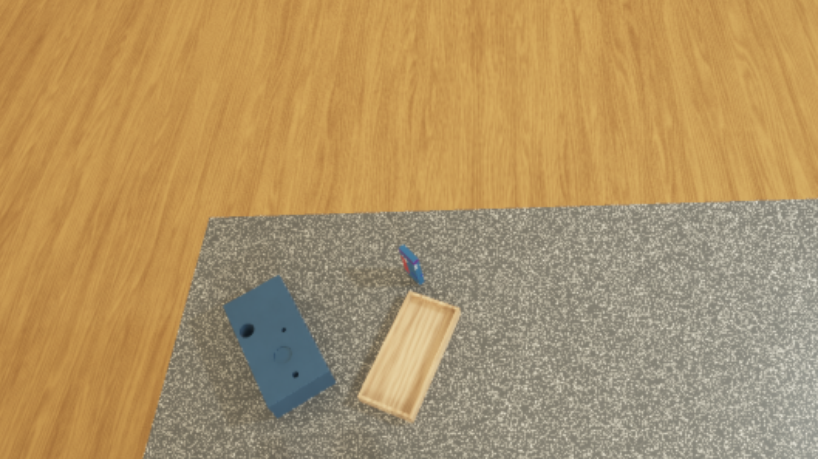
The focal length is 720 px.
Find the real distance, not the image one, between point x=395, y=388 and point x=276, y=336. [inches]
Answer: 7.4 inches
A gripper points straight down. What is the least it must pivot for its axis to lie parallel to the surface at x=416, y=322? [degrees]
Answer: 90 degrees
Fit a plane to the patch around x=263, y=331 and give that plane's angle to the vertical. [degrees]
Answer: 90 degrees
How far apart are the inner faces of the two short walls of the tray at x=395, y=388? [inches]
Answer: 6.4 inches
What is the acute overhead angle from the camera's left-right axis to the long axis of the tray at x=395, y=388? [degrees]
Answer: 65 degrees
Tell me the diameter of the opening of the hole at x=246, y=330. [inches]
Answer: 0.9 inches
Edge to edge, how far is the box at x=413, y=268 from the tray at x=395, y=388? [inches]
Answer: 0.8 inches
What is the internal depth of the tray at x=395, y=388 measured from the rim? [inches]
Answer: 0.6 inches
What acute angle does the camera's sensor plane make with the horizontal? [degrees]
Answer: 33 degrees
